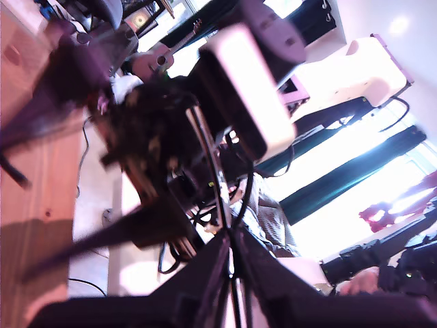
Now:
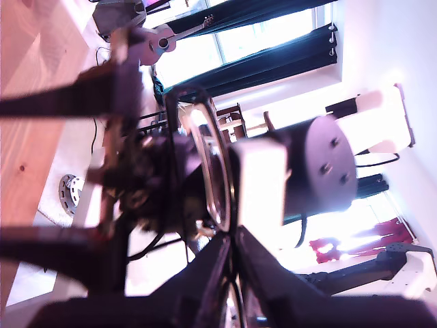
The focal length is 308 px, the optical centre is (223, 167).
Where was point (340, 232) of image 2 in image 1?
[387, 195]
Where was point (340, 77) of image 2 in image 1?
[344, 40]
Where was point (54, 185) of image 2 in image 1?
[98, 222]
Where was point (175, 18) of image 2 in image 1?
[167, 34]
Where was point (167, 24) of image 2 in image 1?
[160, 41]
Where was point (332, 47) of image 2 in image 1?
[328, 12]
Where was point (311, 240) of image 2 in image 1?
[360, 211]
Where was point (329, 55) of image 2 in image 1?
[326, 21]
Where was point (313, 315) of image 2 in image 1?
on the gripper
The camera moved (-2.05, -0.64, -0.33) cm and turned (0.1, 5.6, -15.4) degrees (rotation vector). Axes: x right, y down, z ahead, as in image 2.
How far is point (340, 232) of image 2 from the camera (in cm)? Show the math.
Match in image 1: (387, 195)
Lens distortion: small
With the camera's turn undone = (387, 195) rotated by (-0.1, -5.6, 15.4) degrees = (338, 231)
Shift in x = 338 - 340 = -2 px, too small to triangulate
Depth: about 361.9 cm
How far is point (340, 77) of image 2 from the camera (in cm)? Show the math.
Match in image 1: (344, 40)
Lens distortion: small
With the camera's turn undone = (344, 40) rotated by (-0.1, -5.6, 15.4) degrees = (338, 77)
Shift in x = 338 - 340 = -2 px, too small to triangulate
Depth: about 377.8 cm
